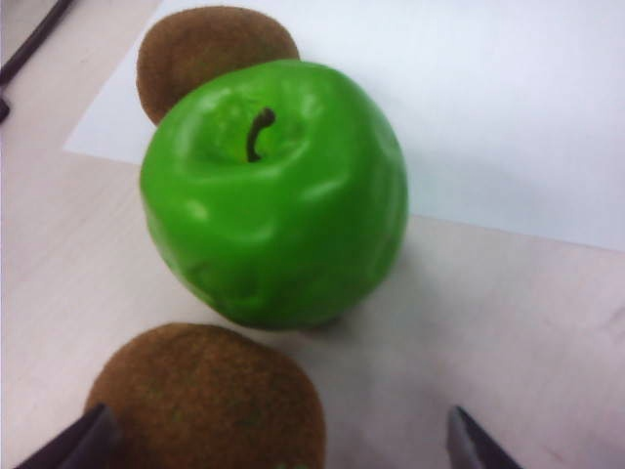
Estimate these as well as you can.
**Am I to the right of the kiwi located at column 200, row 396, meaning I should slide left? Yes or no?**
Yes.

**How far ahead along the tool axis is the kiwi located at column 200, row 396 from the TCP in mm?**
6 mm.

